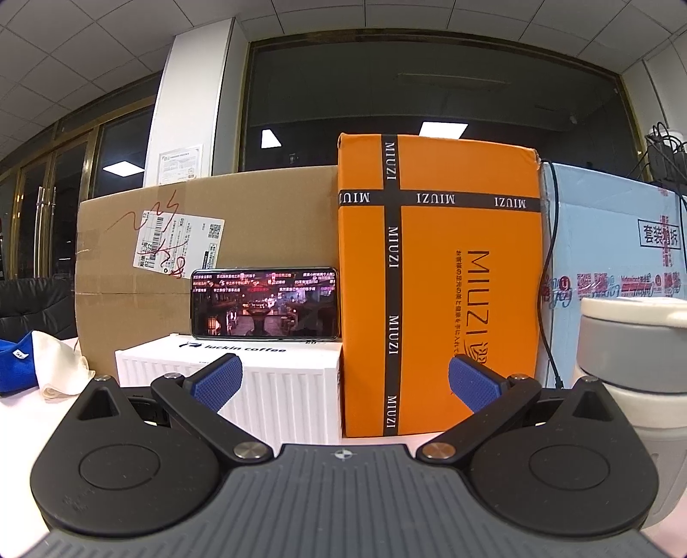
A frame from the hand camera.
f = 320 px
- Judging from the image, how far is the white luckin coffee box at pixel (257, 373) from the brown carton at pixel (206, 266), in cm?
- approximately 17.4 centimetres
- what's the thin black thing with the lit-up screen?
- it's a phone lying on its side, propped up with something playing on it.
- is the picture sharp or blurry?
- it's fairly sharp, with the lettering on the boxes mostly readable.
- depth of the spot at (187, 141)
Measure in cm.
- approximately 164.7 centimetres
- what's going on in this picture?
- a robot gripper with blue pads is facing a table with several boxes, a propped-up phone and some grey and white containers, in a room with dark glass windows behind.
